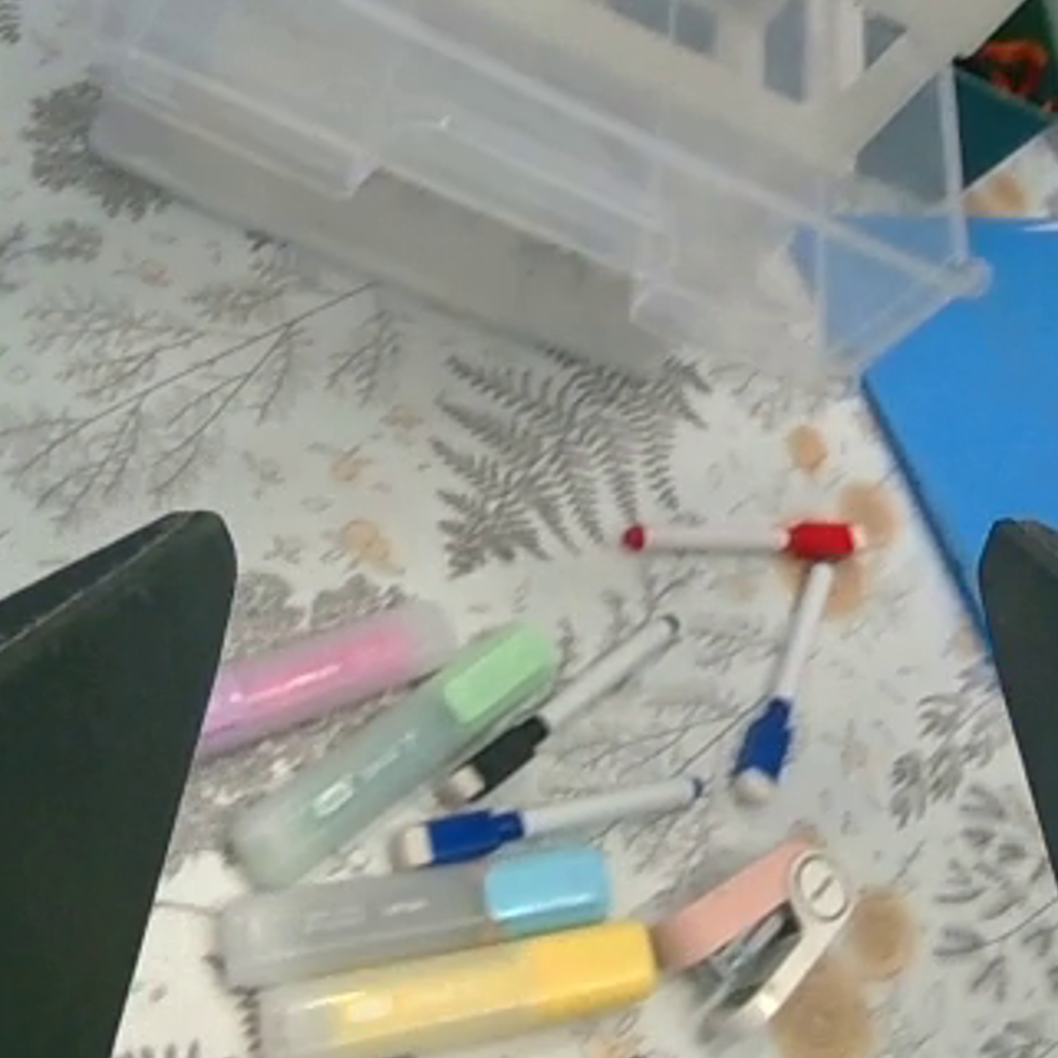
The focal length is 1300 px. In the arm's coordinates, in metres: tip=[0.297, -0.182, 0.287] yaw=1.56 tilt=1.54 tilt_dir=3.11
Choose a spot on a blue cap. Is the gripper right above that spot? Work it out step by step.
Blue cap: at (558, 888)
Spot straight below the gripper: (115, 1002)
Gap right in the picture ≈ 0.117 m
Gap up in the picture ≈ 0.042 m
Picture right, in the arm's axes = (cos(yaw), sin(yaw)) = (cos(1.56), sin(1.56)) = (0.011, 1.000)
Picture up, in the arm's axes = (-sin(yaw), cos(yaw)) = (-1.000, 0.011)
Move = gap right × picture right + gap up × picture up = 0.117 × (0.011, 1.000) + 0.042 × (-1.000, 0.011) = (-0.041, 0.117) m
Goal = tip + move = (0.297, -0.182) + (-0.041, 0.117) = (0.256, -0.065) m
Distance to move = √((-0.041)² + 0.117²) = 0.124 m
Lined up (within 0.02 m)? 0.124 ≥ 0.02, so no
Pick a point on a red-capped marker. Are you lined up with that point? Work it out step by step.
Red-capped marker: at (815, 538)
Spot straight below the gripper: (115, 1002)
Gap right in the picture ≈ 0.225 m
Gap up in the picture ≈ 0.195 m
Picture right, in the arm's axes = (cos(yaw), sin(yaw)) = (cos(1.56), sin(1.56)) = (0.011, 1.000)
Picture up, in the arm's axes = (-sin(yaw), cos(yaw)) = (-1.000, 0.011)
Move = gap right × picture right + gap up × picture up = 0.225 × (0.011, 1.000) + 0.195 × (-1.000, 0.011) = (-0.193, 0.227) m
Goal = tip + move = (0.297, -0.182) + (-0.193, 0.227) = (0.104, 0.045) m
Distance to move = √((-0.193)² + 0.227²) = 0.298 m
Lined up (within 0.02 m)? 0.298 ≥ 0.02, so no
